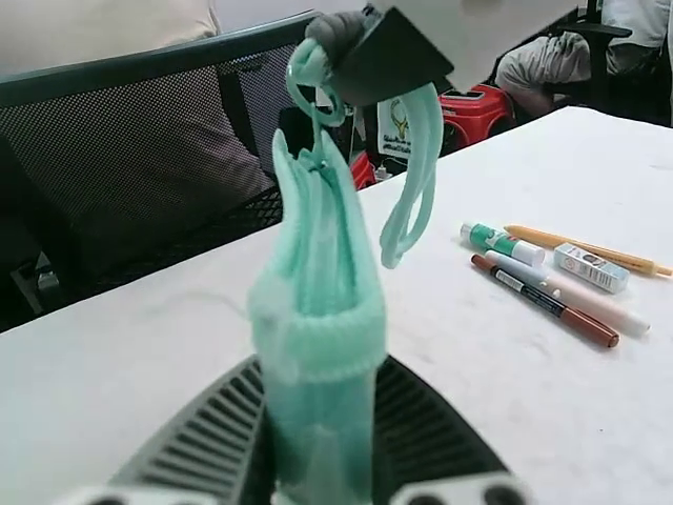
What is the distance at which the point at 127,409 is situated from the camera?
0.366 metres

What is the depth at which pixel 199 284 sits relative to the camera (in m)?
0.485

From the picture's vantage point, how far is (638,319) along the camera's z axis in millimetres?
318

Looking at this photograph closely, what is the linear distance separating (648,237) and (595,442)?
21.1cm

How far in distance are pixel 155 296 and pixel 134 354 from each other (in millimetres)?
81

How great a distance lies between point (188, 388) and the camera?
368 millimetres

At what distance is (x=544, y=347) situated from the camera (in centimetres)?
32.4

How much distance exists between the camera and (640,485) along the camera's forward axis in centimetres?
23.7

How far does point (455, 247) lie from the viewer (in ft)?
1.437

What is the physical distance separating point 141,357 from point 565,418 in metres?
0.331

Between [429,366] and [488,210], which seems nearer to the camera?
[429,366]

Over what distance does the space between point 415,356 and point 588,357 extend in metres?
0.112

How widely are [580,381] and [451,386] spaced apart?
0.078 meters

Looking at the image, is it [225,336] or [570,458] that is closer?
[570,458]

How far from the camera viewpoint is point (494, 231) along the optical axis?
41.9 cm

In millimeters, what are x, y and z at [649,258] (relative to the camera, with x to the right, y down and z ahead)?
(242, 4, 372)

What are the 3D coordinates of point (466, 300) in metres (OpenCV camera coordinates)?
(0.101, 0.037, 0.377)

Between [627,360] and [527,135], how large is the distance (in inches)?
14.78

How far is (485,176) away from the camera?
54.0cm

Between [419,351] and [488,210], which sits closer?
[419,351]

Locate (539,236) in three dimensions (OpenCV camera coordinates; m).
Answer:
(0.176, -0.015, 0.418)
